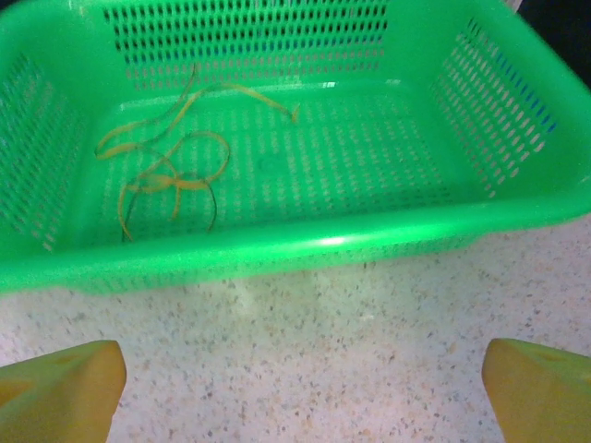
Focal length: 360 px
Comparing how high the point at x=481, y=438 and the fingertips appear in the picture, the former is lower.
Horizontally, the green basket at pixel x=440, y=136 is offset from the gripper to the right.
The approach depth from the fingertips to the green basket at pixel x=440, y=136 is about 251mm.
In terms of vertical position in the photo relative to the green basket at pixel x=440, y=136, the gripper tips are further down.
